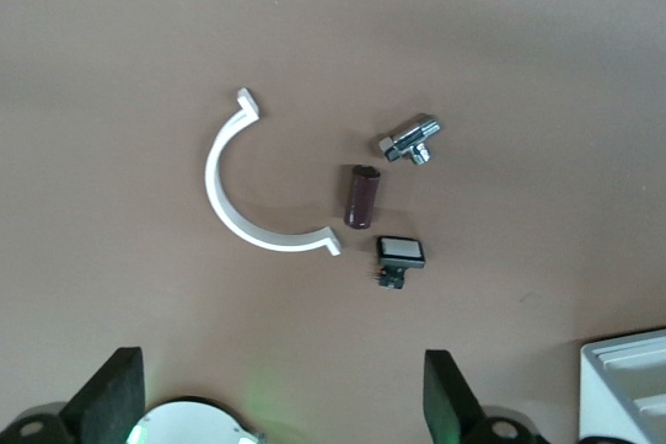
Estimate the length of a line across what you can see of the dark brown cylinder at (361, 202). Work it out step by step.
True size ≈ 6.5 cm
Opposite edges: (357, 228), (367, 166)
Size in pixels = sqrt((367 - 357)^2 + (228 - 166)^2) = 63 px
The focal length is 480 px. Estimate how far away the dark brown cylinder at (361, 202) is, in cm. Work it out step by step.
Depth = focal length * true size / size in pixels = 480 * 6.5 / 63 = 49.5 cm
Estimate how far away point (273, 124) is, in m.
0.47
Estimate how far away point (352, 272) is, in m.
0.56
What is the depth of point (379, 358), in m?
0.62
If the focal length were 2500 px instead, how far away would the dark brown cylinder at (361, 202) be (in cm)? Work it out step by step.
Depth = focal length * true size / size in pixels = 2500 * 6.5 / 63 = 257.9 cm
